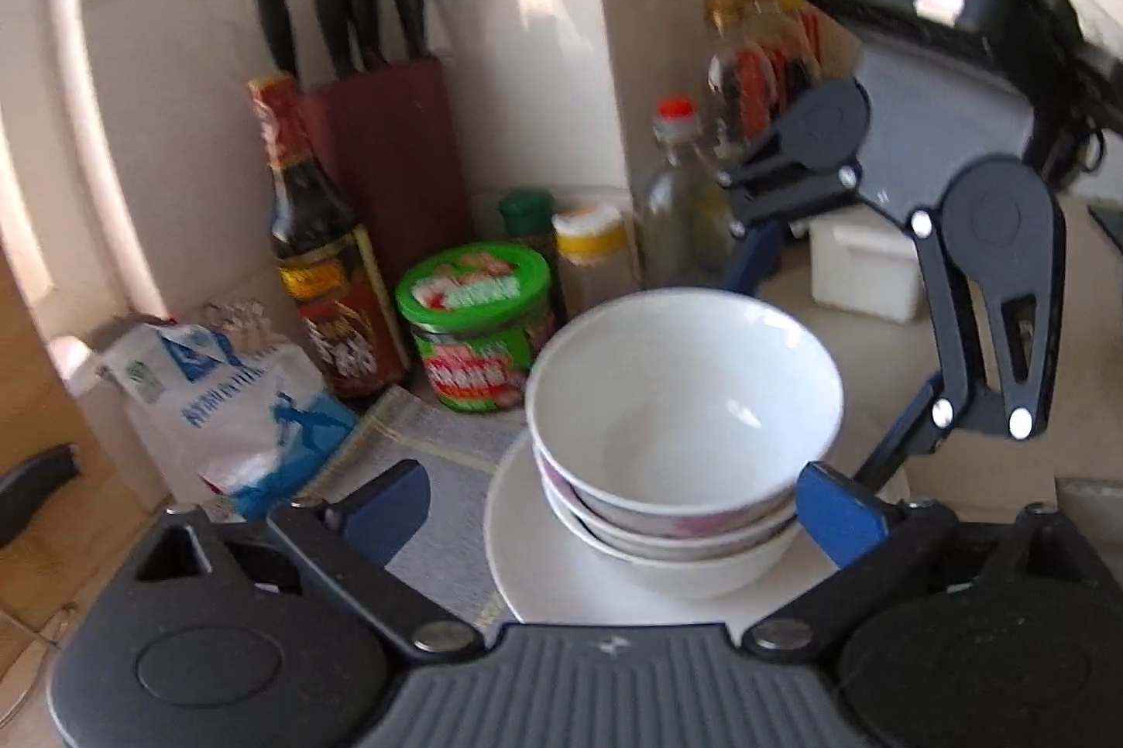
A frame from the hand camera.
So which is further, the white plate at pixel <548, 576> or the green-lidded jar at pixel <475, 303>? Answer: The green-lidded jar
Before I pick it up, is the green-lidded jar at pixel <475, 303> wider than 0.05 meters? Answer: Yes
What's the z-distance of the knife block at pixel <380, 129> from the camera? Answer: Approx. 0.369 meters
